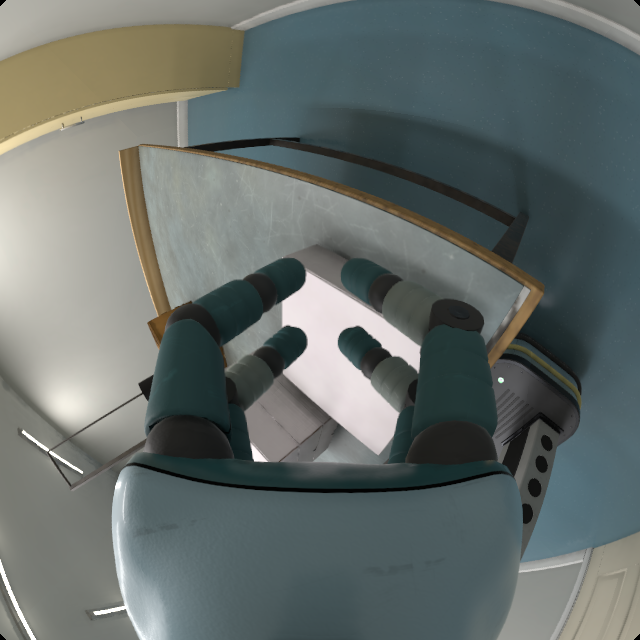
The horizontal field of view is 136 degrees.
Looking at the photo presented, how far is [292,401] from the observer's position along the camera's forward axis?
1.333 ft

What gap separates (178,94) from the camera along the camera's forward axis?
106.4 centimetres

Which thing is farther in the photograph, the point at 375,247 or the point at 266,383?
the point at 375,247

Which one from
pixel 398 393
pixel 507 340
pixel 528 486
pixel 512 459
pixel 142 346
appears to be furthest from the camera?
pixel 142 346

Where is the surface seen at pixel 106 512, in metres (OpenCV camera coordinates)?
(-2.744, 2.474, 2.052)

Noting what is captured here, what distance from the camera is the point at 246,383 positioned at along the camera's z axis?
0.343 feet

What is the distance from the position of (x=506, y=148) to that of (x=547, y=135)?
0.152m

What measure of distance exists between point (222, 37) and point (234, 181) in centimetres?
158.7

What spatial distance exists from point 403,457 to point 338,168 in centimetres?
122.9

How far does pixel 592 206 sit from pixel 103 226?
3.079 m

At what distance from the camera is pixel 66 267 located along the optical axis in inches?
64.57

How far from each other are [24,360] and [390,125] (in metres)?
3.550

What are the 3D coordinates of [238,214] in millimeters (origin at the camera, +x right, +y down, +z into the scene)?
(-127, -165, 387)

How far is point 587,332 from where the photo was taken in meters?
0.602

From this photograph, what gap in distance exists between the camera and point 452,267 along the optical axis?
19.7 centimetres

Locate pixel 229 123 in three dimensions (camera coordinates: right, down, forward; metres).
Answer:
(-0.611, -1.327, 1.417)

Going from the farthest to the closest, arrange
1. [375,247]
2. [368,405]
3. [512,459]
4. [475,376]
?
[512,459]
[368,405]
[375,247]
[475,376]

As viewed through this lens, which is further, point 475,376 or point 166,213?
point 166,213

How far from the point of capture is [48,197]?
121.0cm

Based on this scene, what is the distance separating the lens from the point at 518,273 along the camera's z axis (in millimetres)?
163

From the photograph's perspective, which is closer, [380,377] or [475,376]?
[475,376]

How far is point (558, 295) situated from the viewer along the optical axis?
0.653m

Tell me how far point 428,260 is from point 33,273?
2867mm
